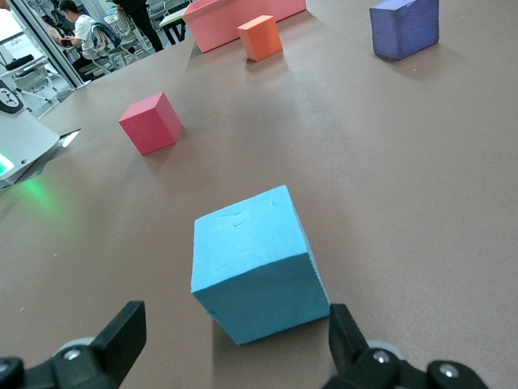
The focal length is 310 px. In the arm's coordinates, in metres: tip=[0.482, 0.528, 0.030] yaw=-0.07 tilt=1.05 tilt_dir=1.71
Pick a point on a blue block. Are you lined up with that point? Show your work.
Blue block: pixel (256, 279)
Going straight down, the gripper lands at: (240, 309)
Error right in the image ~ 0.014 m
Error up in the image ~ 0.006 m
Image right, in the arm's axes = (cos(yaw), sin(yaw)) = (cos(-0.07), sin(-0.07)) = (0.998, -0.070)
Image up, in the arm's axes = (-sin(yaw), cos(yaw)) = (0.070, 0.998)
Move = error right * image right + error up * image up = 0.014 * (0.998, -0.070) + 0.006 * (0.070, 0.998) = (0.014, 0.005) m
Goal = tip + move = (0.482, 0.528) + (0.014, 0.005) = (0.496, 0.533) m
Distance to move = sqrt(0.014**2 + 0.005**2) = 0.015 m
Lined up (within 0.02 m)? 0.015 < 0.02, so yes
